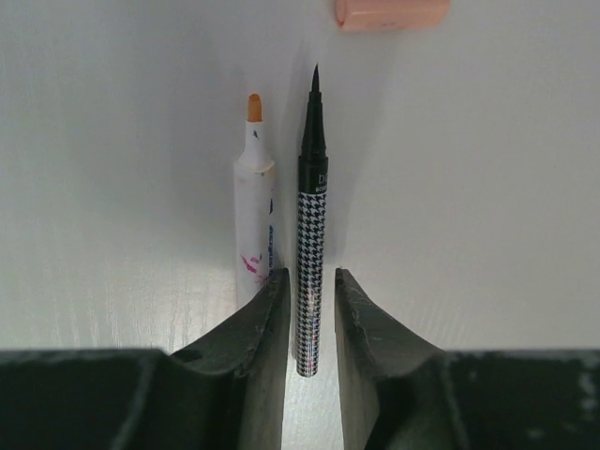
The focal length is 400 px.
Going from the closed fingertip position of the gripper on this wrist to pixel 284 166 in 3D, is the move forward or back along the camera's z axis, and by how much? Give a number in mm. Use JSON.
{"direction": "back", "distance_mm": 18}

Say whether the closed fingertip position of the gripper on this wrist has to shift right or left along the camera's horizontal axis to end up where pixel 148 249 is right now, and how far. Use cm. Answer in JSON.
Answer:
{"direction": "left", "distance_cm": 5.3}

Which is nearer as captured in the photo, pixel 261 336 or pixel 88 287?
pixel 261 336

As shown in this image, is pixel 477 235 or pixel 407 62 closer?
pixel 407 62

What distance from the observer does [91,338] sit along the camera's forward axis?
0.465ft

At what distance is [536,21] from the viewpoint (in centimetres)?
13.0

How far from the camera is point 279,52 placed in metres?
0.115

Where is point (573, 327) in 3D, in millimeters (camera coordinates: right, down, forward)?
(156, 59, 222)

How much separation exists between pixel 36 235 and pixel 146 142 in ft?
0.142

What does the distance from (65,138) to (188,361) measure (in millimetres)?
77

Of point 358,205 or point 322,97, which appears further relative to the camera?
point 358,205

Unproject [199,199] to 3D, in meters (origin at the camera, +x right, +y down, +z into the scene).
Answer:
(-0.032, -0.008, 0.129)

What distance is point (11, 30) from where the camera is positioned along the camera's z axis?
97mm

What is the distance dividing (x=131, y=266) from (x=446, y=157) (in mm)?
116

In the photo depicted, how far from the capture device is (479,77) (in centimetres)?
13.4

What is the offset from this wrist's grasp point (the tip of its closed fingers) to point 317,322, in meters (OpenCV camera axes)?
(0.002, 0.020, 0.008)

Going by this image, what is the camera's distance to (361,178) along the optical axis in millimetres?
141

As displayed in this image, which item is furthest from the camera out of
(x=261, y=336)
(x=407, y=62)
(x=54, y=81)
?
(x=407, y=62)

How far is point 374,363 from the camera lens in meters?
0.063

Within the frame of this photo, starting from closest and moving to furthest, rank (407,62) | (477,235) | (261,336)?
(261,336)
(407,62)
(477,235)

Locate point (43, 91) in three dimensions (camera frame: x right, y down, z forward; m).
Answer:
(-0.065, -0.034, 0.105)

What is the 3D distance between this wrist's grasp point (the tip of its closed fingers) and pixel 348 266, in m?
0.017

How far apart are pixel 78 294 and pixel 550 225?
193 millimetres

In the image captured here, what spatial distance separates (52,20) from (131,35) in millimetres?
17

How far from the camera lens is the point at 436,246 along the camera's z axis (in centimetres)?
16.5

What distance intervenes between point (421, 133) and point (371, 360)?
9.6 cm

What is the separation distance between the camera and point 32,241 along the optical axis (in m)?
0.121
